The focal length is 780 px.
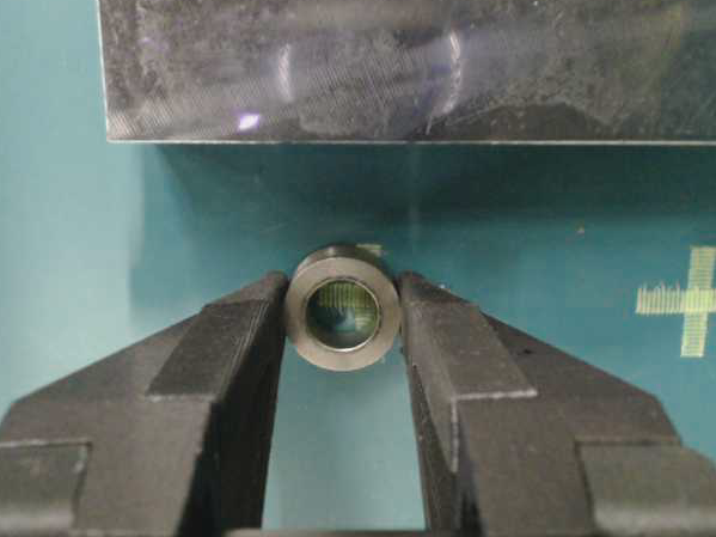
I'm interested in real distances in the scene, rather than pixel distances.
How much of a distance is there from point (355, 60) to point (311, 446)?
0.294 ft

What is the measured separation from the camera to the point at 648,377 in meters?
0.17

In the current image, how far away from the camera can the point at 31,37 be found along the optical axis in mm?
153

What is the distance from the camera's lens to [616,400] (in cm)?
8.9

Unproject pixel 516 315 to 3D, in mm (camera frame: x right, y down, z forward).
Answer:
(35, 10, 170)

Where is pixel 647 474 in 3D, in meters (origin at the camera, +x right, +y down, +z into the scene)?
(0.029, 0.021, 0.078)

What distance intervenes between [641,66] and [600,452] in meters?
0.08

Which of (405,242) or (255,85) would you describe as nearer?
(255,85)

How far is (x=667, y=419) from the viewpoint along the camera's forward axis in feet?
0.28

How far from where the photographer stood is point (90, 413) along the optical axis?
0.278 feet

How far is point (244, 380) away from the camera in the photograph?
111 millimetres

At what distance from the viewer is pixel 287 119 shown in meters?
0.13

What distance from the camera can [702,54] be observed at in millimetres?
132

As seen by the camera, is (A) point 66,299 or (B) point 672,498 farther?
(A) point 66,299

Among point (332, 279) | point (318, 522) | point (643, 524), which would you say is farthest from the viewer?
point (318, 522)

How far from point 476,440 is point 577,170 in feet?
0.30

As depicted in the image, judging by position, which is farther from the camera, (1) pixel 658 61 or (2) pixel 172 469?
(1) pixel 658 61

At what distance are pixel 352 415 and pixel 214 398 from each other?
0.09 metres

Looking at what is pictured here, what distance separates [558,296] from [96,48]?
0.11 meters

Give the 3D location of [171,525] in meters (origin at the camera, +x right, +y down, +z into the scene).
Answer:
(-0.019, 0.026, 0.079)

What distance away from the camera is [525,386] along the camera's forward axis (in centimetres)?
9.4

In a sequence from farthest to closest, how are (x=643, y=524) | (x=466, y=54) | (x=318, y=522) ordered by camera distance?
1. (x=318, y=522)
2. (x=466, y=54)
3. (x=643, y=524)

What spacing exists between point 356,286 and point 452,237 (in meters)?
0.02
